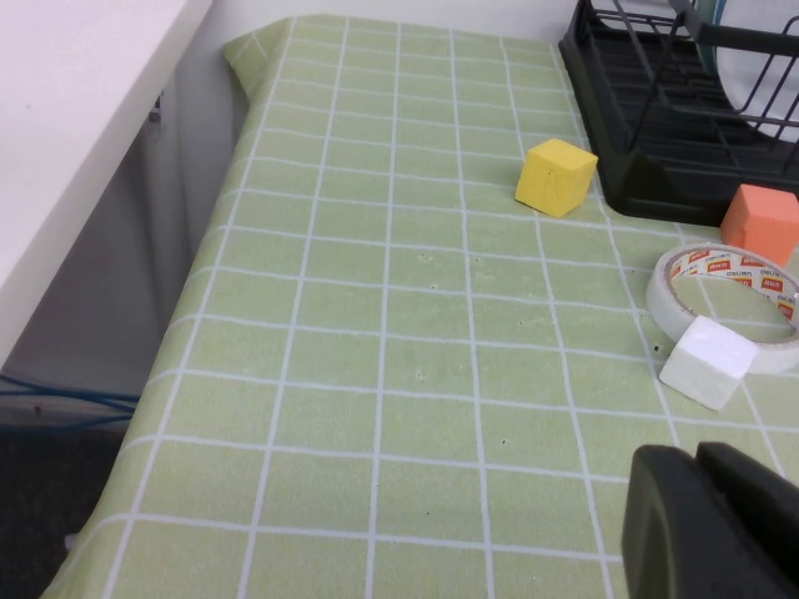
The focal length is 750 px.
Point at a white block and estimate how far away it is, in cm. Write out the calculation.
Location: (708, 362)
Edges: (689, 397), (729, 328)
Size in pixels = sqrt((729 - 689)^2 + (397 - 328)^2) = 80 px
Actual size: about 4.1 cm
Depth = focal length * actual size / size in pixels = 750 * 4.1 / 80 = 38.4 cm
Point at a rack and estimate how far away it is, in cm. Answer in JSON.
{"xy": [676, 149], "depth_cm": 58.6}
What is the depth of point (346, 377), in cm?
37.6
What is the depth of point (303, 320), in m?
0.407
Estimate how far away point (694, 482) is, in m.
0.096
